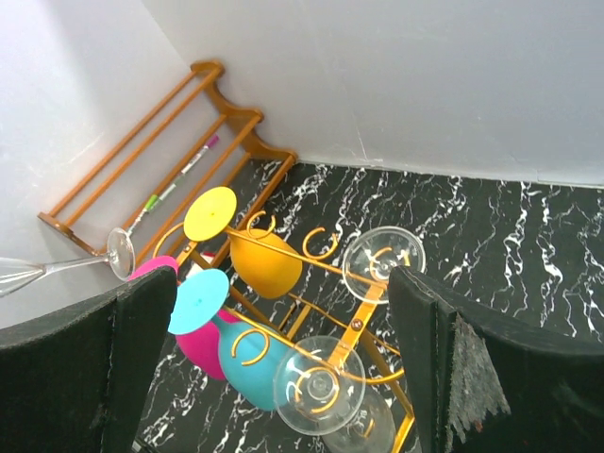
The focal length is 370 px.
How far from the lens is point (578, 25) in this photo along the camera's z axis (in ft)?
1.57

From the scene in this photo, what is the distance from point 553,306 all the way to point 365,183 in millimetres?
433

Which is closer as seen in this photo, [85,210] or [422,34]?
[422,34]

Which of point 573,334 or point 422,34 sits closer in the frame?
point 573,334

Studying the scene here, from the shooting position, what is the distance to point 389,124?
0.76 metres

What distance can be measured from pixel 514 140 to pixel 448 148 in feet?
0.39

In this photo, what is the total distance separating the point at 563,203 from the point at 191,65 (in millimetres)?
843

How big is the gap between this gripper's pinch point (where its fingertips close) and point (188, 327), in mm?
226

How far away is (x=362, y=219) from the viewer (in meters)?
0.78

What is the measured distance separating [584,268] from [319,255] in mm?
446

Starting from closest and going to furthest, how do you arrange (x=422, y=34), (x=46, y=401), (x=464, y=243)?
1. (x=46, y=401)
2. (x=422, y=34)
3. (x=464, y=243)

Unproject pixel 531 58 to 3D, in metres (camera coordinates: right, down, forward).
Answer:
(0.334, -0.250, 0.534)

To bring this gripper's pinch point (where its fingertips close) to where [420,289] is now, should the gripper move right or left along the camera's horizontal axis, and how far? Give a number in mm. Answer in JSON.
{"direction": "right", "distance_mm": 45}

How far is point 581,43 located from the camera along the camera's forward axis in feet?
1.62

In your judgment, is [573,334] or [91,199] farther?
[91,199]

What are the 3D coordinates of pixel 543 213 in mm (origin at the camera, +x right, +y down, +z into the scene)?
(413, -28, 632)

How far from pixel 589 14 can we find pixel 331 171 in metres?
0.55

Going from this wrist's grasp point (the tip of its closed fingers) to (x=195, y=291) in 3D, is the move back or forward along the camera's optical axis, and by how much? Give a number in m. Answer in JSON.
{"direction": "forward", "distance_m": 0.221}

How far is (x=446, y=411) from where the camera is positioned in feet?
0.31

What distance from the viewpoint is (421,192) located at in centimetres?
76.3

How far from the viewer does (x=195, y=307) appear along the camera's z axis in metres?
0.36

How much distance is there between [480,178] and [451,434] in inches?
28.38

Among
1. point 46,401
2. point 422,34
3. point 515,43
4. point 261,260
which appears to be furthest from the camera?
point 422,34

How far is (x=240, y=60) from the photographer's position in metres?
0.82

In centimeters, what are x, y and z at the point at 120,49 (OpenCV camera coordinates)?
(-38.5, -38.1, 77.5)

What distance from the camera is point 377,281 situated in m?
0.30

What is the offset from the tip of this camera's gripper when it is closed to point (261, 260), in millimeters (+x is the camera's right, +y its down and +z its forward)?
(-46, 24, 340)
